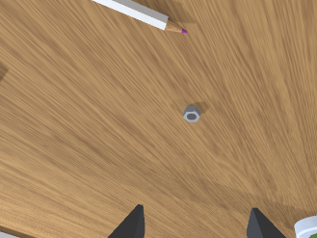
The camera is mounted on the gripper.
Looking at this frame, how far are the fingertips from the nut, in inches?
Close to 5 inches.
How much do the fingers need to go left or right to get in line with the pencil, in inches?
Maybe 2 inches to the left.
